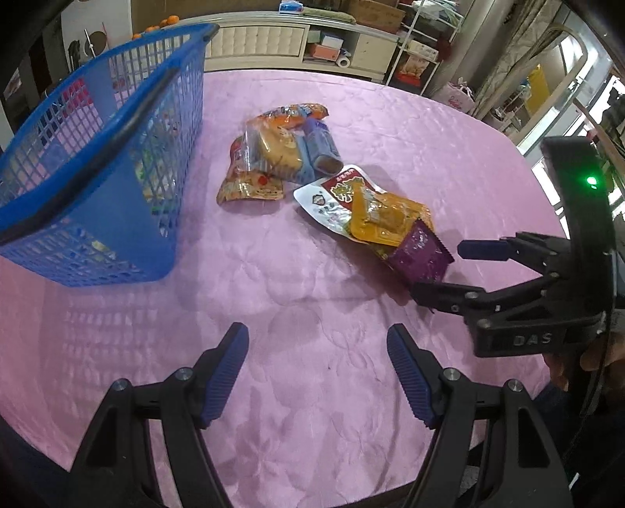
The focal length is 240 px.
**How far away from the viewer does the spot at pixel x=286, y=207 sit (millimeters)?**
Around 192 millimeters.

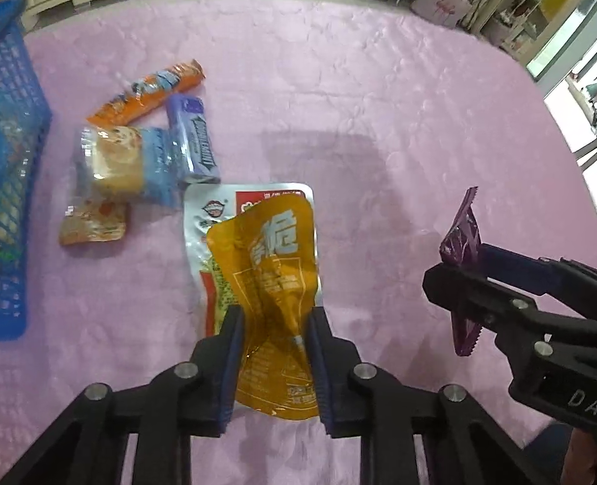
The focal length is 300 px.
**How far away from the viewer does the spot at pixel x=500, y=119 sit (millimeters)?**
Around 303 millimeters.

